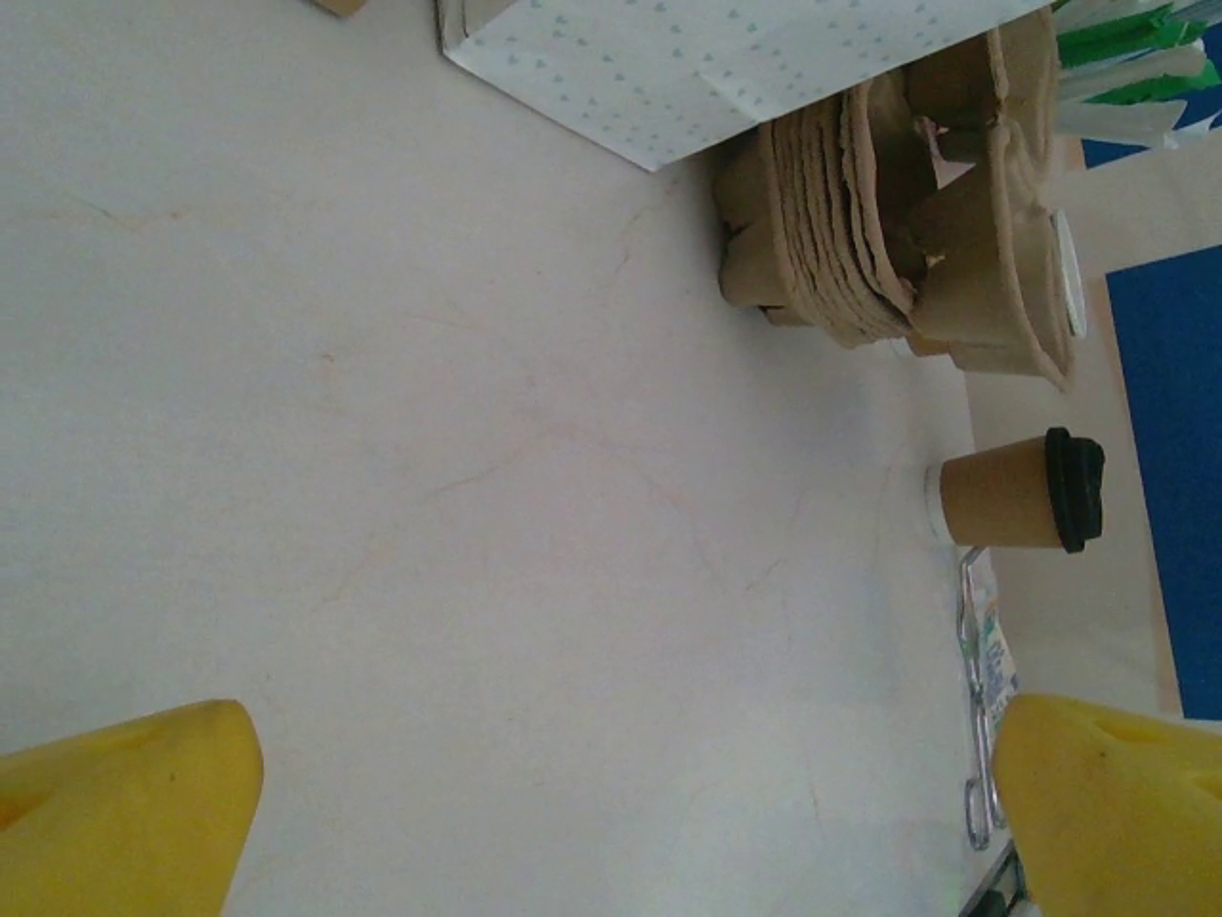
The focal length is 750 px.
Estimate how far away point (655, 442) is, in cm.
28.6
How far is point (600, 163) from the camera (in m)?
0.285
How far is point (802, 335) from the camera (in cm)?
41.7
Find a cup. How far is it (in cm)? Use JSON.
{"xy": [1020, 495], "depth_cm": 51.4}
